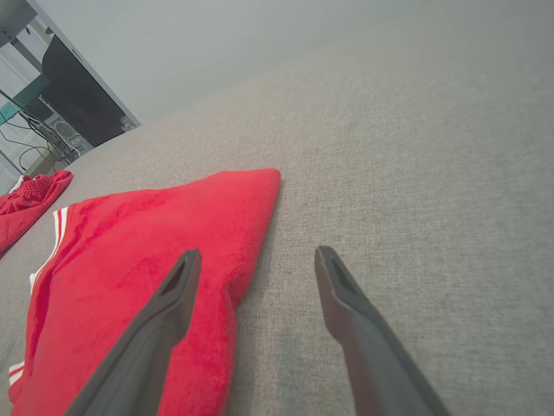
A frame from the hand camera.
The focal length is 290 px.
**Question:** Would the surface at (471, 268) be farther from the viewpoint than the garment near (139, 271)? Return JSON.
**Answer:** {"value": false}

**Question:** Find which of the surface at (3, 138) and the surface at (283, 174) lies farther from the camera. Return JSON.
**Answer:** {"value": "surface at (3, 138)"}

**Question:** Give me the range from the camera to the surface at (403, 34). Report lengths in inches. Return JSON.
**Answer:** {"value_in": 10.9}

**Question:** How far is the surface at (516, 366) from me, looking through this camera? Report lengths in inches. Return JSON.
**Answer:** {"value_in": 4.1}

